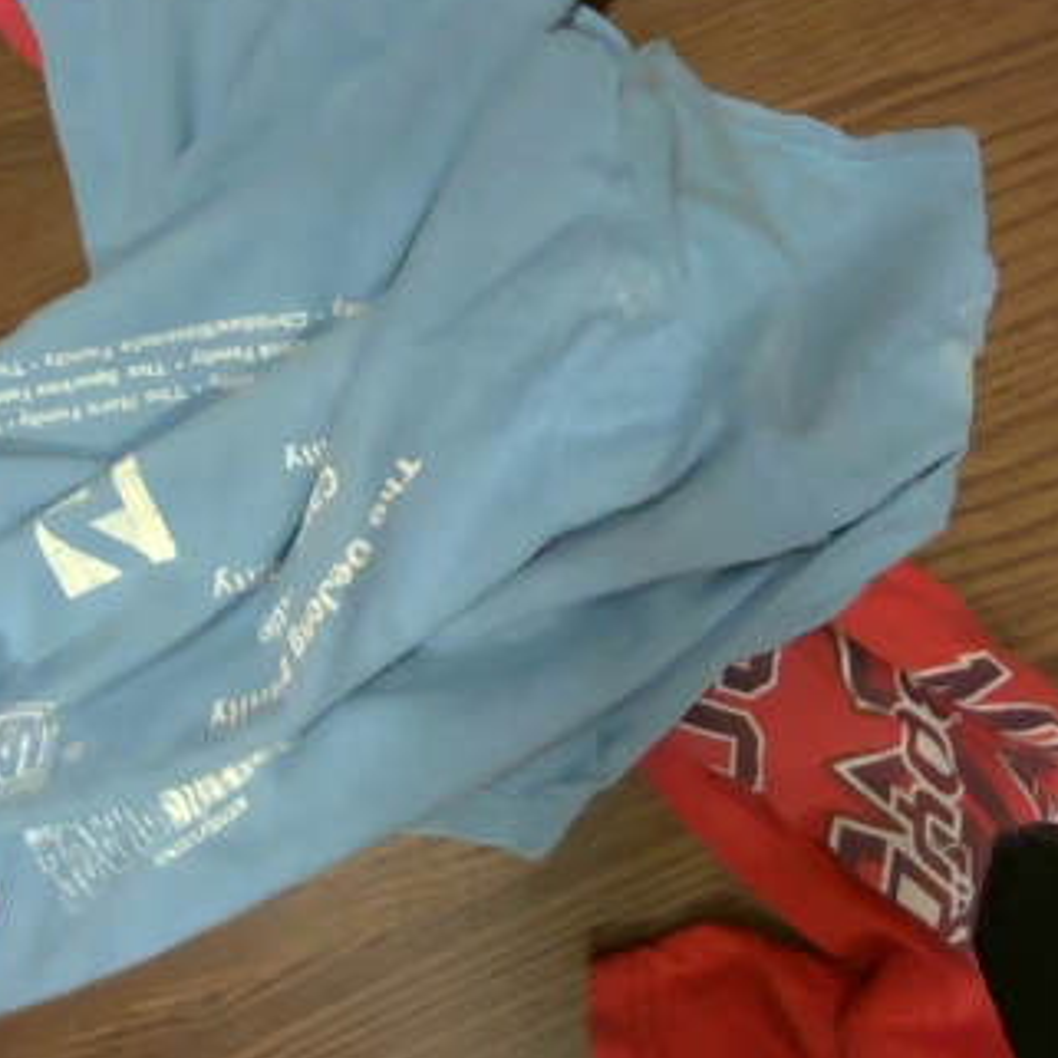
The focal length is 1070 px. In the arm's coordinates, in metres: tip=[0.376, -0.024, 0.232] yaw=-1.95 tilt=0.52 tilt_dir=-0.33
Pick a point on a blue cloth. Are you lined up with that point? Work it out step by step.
Blue cloth: at (472, 426)
Going straight down, the gripper lands at: (502, 680)
Offset right in the image ~ -0.008 m
Offset up in the image ~ 0.070 m
Image right, in the arm's axes = (cos(yaw), sin(yaw)) = (cos(-1.95), sin(-1.95)) = (-0.370, -0.929)
Image up, in the arm's axes = (-sin(yaw), cos(yaw)) = (0.929, -0.370)
Move = offset right * image right + offset up * image up = -0.008 * (-0.370, -0.929) + 0.070 * (0.929, -0.370) = (0.068, -0.018) m
Goal = tip + move = (0.376, -0.024) + (0.068, -0.018) = (0.444, -0.042) m
Distance to move = sqrt(0.068**2 + (-0.018)**2) = 0.070 m
Lined up (within 0.02 m)? 0.070 >= 0.02, so no
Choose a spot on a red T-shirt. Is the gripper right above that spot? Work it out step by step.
Red T-shirt: at (875, 743)
Going straight down, the gripper lands at: (502, 680)
Offset right in the image ~ 0.106 m
Offset up in the image ~ -0.018 m
Image right, in the arm's axes = (cos(yaw), sin(yaw)) = (cos(-1.95), sin(-1.95)) = (-0.370, -0.929)
Image up, in the arm's axes = (-sin(yaw), cos(yaw)) = (0.929, -0.370)
Move = offset right * image right + offset up * image up = 0.106 * (-0.370, -0.929) + (-0.018) * (0.929, -0.370) = (-0.056, -0.092) m
Goal = tip + move = (0.376, -0.024) + (-0.056, -0.092) = (0.320, -0.116) m
Distance to move = sqrt((-0.056)**2 + (-0.092)**2) = 0.108 m
Lined up (within 0.02 m)? 0.108 >= 0.02, so no
